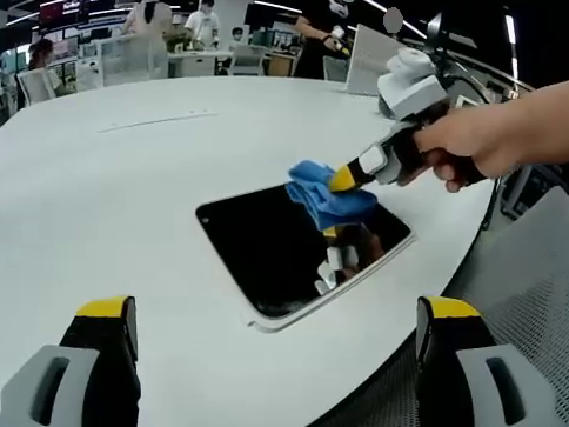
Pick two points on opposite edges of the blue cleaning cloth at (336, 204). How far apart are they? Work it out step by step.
True size ≈ 11.2 cm
Opposite edges: (291, 177), (362, 221)
Size in pixels = sqrt((362 - 291)^2 + (221 - 177)^2) = 84 px
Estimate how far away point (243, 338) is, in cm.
17.7
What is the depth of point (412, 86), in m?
0.206
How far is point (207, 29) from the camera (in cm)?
287.2
